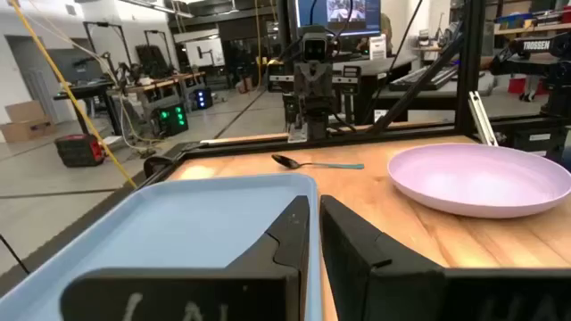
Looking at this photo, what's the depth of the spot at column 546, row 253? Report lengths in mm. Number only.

314

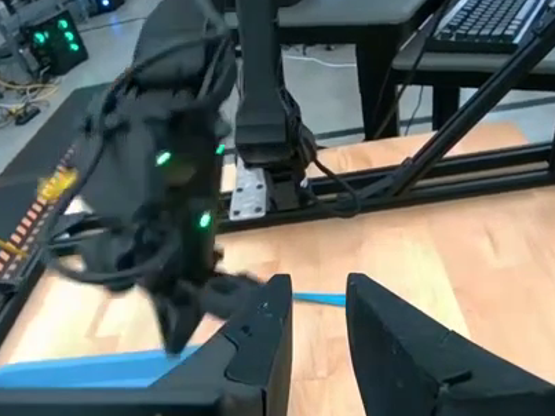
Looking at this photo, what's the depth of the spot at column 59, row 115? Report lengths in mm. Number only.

3621

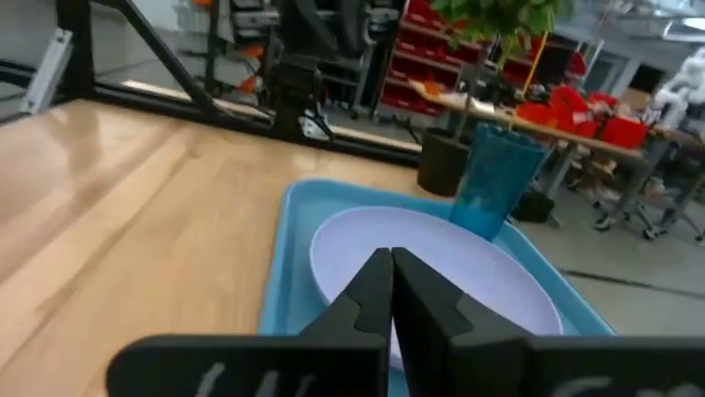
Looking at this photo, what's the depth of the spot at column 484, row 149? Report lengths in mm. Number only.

425

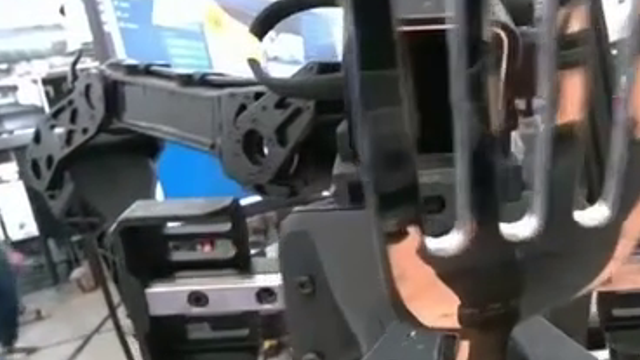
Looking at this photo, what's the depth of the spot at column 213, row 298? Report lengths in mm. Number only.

179

